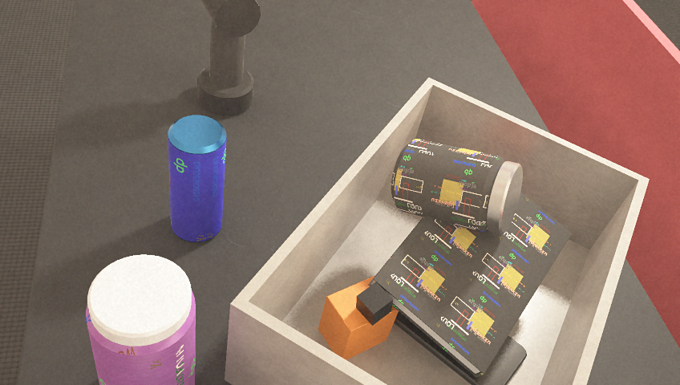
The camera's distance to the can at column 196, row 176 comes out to 60.2 cm.
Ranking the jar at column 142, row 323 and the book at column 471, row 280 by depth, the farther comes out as the book.
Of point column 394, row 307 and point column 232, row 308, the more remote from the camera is point column 394, row 307.
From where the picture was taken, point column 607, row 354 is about 66.3 cm away.
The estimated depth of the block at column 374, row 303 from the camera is 55.8 cm.
